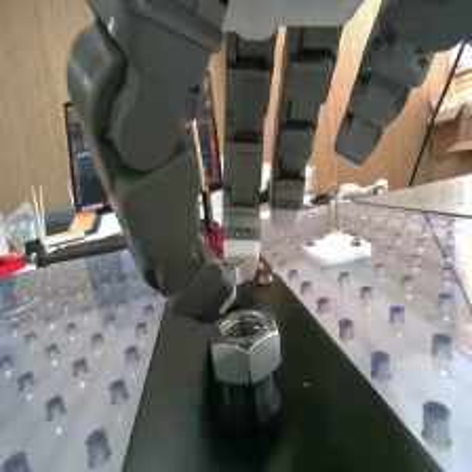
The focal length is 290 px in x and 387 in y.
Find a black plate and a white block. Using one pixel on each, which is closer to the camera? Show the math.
Black plate: at (315, 411), depth ≈ 7.7 cm
White block: at (338, 247), depth ≈ 20.7 cm
Compare the depths: 7.7 < 20.7
Closer: black plate
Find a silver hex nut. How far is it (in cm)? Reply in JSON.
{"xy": [245, 348], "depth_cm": 7.4}
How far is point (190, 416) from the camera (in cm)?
8.3
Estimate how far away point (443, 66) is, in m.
2.82
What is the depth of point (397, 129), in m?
2.82
